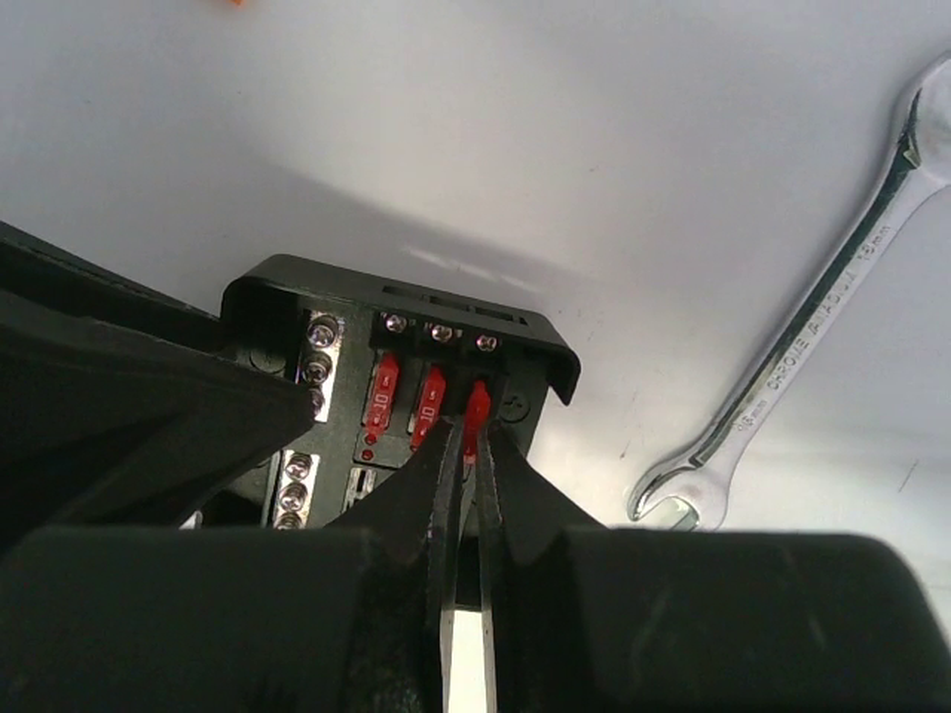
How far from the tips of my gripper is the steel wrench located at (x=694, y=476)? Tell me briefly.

91 millimetres in a straight line.

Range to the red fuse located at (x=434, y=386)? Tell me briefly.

It's 148 millimetres away.

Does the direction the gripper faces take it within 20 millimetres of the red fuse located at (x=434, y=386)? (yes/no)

Yes

